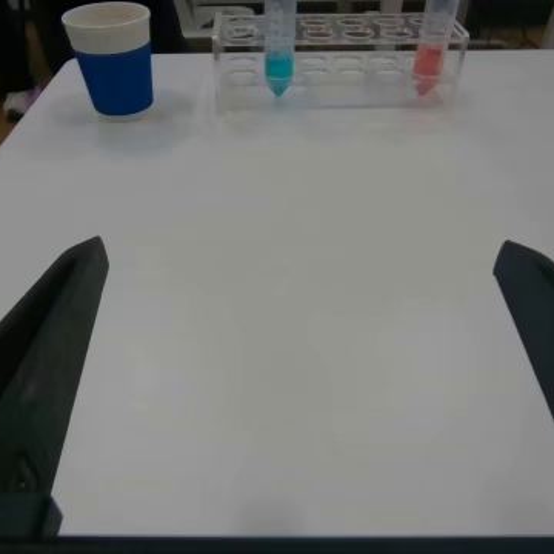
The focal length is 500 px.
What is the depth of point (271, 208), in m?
0.38
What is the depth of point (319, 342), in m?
0.29
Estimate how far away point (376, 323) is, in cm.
29.6
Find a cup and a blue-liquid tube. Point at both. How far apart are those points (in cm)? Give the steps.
Cup: pixel (108, 30), depth ≈ 41.5 cm
Blue-liquid tube: pixel (282, 40), depth ≈ 45.5 cm
Offset across the image ≈ 14.8 cm
Depth offset = 45.5 - 41.5 = 4.0 cm
Distance = sqrt(offset across the image^2 + depth offset^2) = sqrt(14.8^2 + 4.0^2) = 15.3 cm
